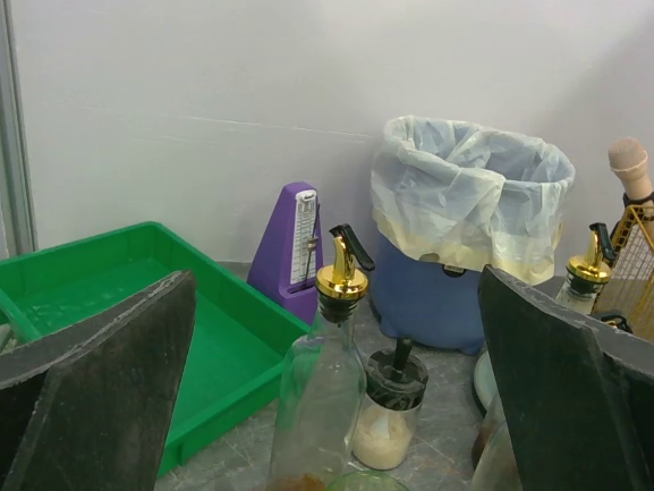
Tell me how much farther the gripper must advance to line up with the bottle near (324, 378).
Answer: 54 mm
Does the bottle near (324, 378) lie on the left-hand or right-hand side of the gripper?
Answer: left
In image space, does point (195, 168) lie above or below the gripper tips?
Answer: above
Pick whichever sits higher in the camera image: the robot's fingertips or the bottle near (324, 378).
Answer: the robot's fingertips
